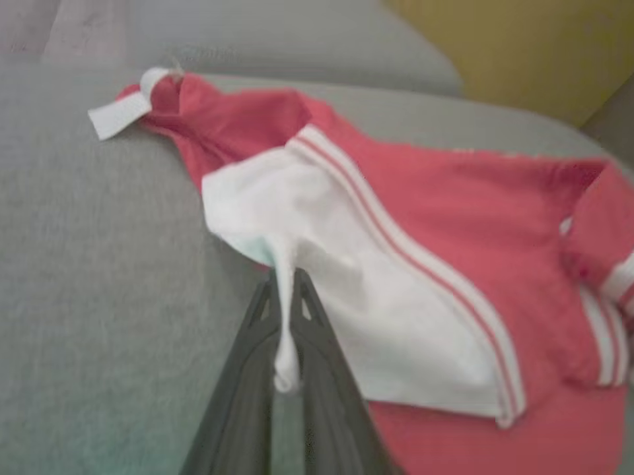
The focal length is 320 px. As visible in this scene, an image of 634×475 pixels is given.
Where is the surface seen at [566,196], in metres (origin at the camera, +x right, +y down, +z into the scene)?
(0.158, -0.026, 0.217)

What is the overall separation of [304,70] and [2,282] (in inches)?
17.41

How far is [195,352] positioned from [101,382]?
3.1 cm

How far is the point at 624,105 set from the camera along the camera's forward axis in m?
0.708

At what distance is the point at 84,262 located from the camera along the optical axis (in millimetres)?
117

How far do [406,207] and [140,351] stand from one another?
13.9 centimetres

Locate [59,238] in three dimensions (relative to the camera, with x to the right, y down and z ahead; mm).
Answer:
(-105, 0, 120)

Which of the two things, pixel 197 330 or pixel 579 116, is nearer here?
pixel 197 330

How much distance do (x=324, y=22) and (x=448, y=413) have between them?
558 mm

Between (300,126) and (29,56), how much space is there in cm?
111.9

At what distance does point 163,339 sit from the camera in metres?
0.109

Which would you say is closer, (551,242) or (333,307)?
(333,307)

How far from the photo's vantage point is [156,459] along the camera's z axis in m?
0.088

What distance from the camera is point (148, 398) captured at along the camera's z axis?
0.317ft

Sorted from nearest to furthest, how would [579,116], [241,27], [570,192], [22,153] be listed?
[22,153]
[570,192]
[241,27]
[579,116]

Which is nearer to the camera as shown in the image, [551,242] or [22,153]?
[22,153]

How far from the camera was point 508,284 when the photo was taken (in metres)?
0.156

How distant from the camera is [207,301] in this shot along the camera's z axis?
123 millimetres

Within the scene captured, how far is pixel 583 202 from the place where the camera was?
0.188 meters

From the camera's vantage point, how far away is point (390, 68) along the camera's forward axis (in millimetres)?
526

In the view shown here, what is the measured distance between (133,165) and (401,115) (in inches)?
9.54

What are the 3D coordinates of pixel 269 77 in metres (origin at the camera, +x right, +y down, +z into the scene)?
(-0.064, -0.215, 0.435)

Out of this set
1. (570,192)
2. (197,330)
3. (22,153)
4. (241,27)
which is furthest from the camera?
(241,27)
